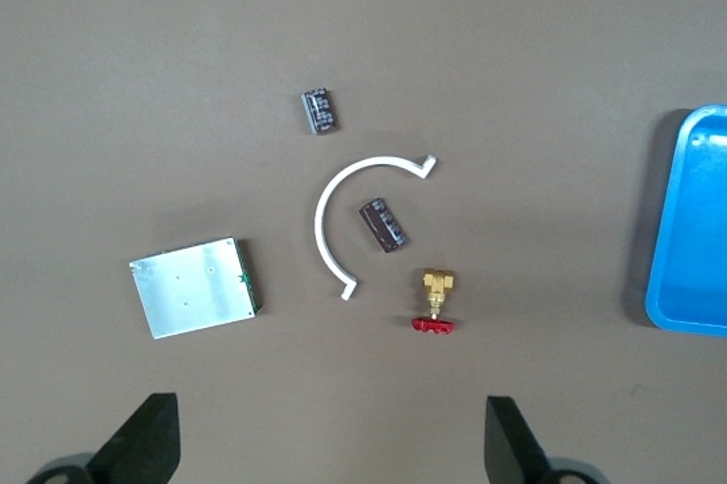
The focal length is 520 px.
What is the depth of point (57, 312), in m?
0.67
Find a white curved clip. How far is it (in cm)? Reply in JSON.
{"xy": [397, 162], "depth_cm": 61.2}
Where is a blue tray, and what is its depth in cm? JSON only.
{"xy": [719, 276], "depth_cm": 63.1}
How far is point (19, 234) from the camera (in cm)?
65.0
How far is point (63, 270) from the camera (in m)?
0.66
